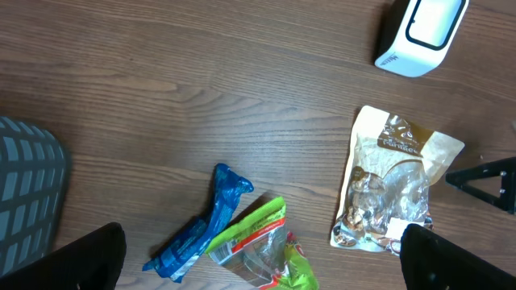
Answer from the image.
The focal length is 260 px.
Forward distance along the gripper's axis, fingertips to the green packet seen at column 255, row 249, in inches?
7.1 in.
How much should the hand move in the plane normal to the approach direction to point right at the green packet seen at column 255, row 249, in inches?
Left 0.2 in, then down 8.0 in.
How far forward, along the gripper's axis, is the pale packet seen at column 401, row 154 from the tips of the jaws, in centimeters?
32.8 cm.
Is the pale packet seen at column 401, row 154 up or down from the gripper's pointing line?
Down.
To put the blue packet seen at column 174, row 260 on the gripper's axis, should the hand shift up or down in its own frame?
Down.
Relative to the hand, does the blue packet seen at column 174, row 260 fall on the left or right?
Left.
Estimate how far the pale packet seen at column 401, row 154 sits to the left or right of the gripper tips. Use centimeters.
Right 24.6 cm.
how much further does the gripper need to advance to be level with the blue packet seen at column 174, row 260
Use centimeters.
17.1 cm.
